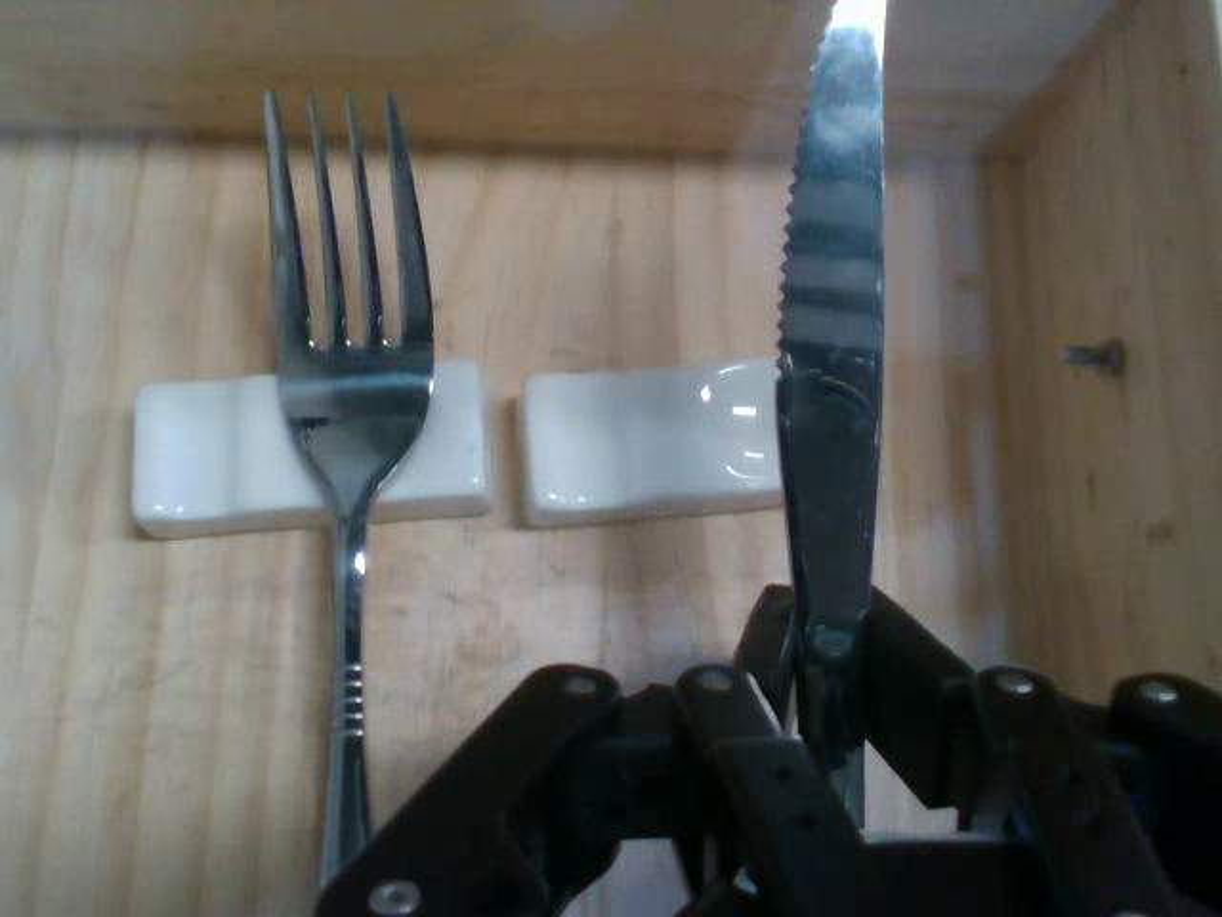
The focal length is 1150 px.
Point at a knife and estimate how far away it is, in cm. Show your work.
Pixel: (829, 383)
Edge pixels: (777, 408), (878, 410)
Apparent size = sqrt((878 - 777)^2 + (410 - 408)^2) = 101 px
True size: about 1.5 cm
Distance = focal length * true size / apparent size = 1150 * 1.5 / 101 = 17.1 cm
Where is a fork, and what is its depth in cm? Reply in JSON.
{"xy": [354, 402], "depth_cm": 24.5}
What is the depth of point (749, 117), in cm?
27.2
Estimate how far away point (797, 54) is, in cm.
24.8
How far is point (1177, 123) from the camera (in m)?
0.211
